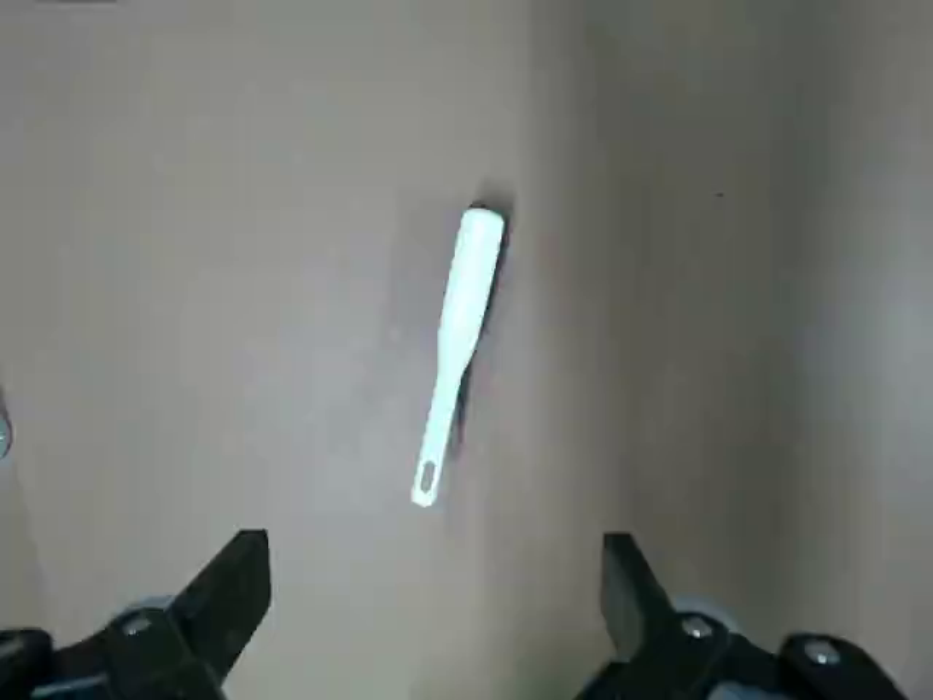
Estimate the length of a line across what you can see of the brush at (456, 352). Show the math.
Actual size ≈ 29.7 cm
Endpoints: (424, 507), (487, 207)
Size in the image = sqrt((487 - 424)^2 + (507 - 207)^2) = 307 px
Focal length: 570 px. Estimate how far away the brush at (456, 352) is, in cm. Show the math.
Depth = focal length * actual size / size in the image = 570 * 29.7 / 307 = 55.1 cm
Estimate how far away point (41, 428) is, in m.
0.60
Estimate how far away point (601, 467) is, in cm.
59.6
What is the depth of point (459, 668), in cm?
64.4
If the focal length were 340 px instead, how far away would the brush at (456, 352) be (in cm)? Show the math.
Depth = focal length * actual size / size in the image = 340 * 29.7 / 307 = 32.9 cm
